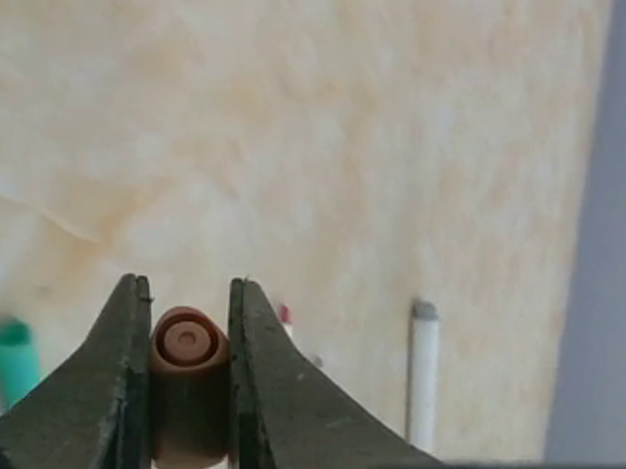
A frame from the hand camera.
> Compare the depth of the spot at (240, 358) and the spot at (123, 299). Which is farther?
spot at (123, 299)
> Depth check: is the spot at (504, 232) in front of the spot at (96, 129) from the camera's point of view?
no
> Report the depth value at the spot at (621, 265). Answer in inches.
29.7
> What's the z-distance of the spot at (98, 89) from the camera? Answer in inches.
8.9
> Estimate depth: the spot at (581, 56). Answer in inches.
24.1
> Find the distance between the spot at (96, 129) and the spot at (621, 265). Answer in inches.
24.3
